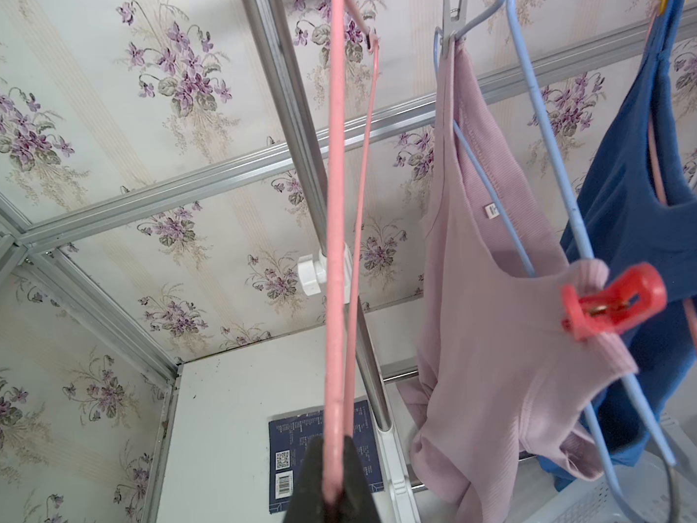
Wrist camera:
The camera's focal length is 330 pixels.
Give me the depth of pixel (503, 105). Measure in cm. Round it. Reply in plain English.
Around 54 cm.
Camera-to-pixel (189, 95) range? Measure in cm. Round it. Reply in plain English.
Roughly 43 cm from the viewpoint.
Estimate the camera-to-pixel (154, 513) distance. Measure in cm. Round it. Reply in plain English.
I'd estimate 55 cm.
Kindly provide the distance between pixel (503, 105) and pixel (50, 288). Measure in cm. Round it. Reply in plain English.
approx 78 cm
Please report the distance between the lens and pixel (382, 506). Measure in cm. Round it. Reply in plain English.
49 cm, roughly.
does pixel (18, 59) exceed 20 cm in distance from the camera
Yes
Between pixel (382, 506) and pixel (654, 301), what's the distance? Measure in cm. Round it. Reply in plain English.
Around 52 cm, point to point.
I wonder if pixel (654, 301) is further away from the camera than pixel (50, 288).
No
